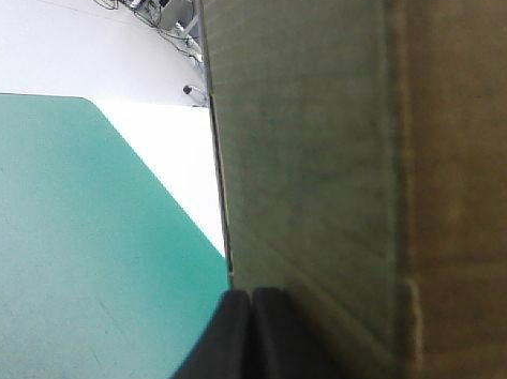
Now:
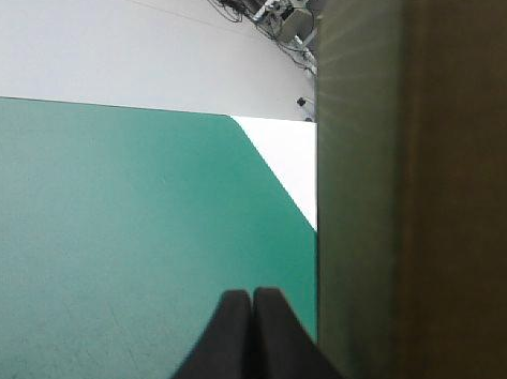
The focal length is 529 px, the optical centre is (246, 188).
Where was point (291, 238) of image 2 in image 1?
[157, 221]
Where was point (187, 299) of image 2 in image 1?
[27, 296]
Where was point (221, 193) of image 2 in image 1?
[73, 179]
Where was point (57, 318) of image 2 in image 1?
out of view
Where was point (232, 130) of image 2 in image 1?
[87, 112]
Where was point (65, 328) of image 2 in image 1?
out of view
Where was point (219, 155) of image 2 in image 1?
[71, 139]
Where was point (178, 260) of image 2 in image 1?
[16, 255]
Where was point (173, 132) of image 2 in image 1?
[11, 115]
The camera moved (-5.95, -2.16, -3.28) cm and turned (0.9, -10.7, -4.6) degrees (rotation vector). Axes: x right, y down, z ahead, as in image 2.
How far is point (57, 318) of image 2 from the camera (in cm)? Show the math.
Same point in image 1: out of view, so can't triangulate
Estimated depth ~ 48.7 cm
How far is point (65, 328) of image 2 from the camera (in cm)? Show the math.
Same point in image 1: out of view, so can't triangulate
Estimated depth ~ 48.7 cm
